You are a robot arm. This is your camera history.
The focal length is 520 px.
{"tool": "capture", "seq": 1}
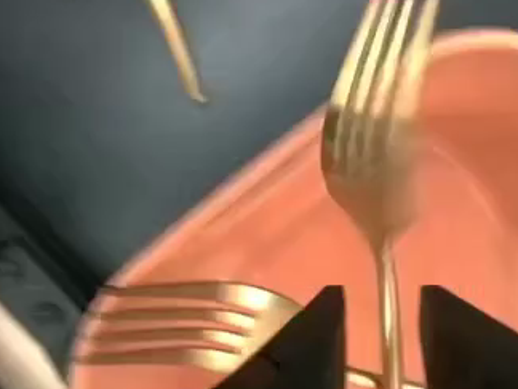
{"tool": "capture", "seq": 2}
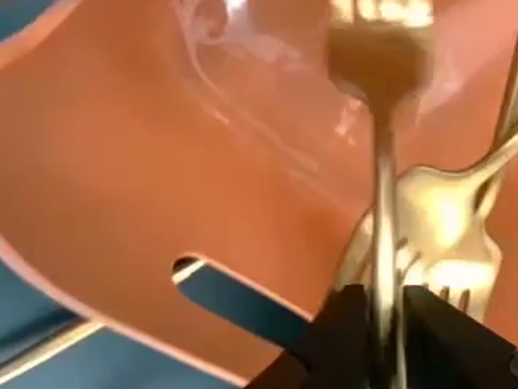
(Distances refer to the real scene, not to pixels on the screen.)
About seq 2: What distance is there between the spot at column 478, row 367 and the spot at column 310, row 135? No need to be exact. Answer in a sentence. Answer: The distance from the spot at column 478, row 367 to the spot at column 310, row 135 is 111 mm.
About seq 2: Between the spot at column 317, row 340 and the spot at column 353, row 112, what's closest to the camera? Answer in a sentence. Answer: Of the spot at column 317, row 340 and the spot at column 353, row 112, the one in front from the camera's view is the spot at column 317, row 340.
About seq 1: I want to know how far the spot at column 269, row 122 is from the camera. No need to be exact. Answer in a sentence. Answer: Judging by eye, the spot at column 269, row 122 is 195 mm from the camera.
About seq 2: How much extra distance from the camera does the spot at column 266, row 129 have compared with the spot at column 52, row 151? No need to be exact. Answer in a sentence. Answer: The additional distance from the camera to the spot at column 266, row 129, beyond the spot at column 52, row 151, is 60 mm.
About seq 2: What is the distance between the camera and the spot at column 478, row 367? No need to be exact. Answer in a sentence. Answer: Relative to the camera, the spot at column 478, row 367 sits at a depth of 64 mm.
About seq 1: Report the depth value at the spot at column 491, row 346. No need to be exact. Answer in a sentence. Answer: The picture puts the spot at column 491, row 346 at a depth of 70 mm.
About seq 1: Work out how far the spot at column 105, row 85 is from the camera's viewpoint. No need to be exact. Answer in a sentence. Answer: The estimated depth of the spot at column 105, row 85 from the camera is 198 mm.
